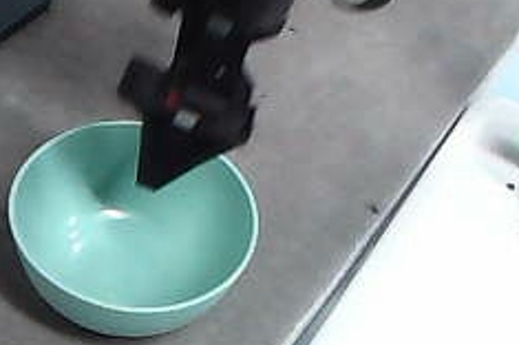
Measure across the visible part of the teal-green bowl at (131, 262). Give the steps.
Physical size ≈ 12.3 cm
Opposite edges: (11, 186), (239, 275)
Apparent size = sqrt((239 - 11)^2 + (275 - 186)^2) = 245 px
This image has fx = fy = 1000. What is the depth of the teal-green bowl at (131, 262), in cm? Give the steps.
Distance from the camera = focal length * physical size / apparent size = 1000 * 12.3 / 245 = 50.2 cm
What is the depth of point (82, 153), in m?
0.545
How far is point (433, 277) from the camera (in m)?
0.574
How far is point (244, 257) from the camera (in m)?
0.514
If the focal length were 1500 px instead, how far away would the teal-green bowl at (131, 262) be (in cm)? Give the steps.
Distance from the camera = focal length * physical size / apparent size = 1500 * 12.3 / 245 = 75.3 cm
